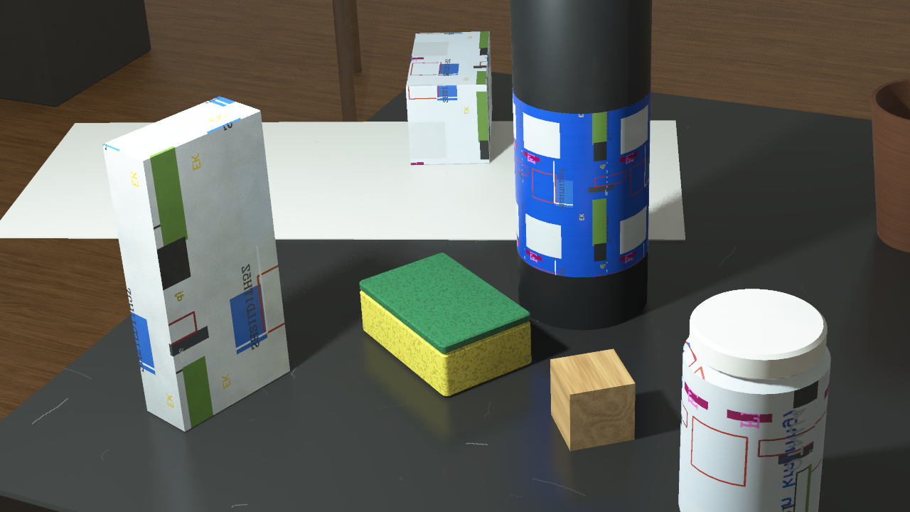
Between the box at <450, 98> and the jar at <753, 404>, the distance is 52 centimetres.
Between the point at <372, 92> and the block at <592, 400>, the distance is 243 centimetres.
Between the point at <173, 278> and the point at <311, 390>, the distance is 13 centimetres.
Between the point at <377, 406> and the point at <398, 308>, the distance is 7 centimetres.
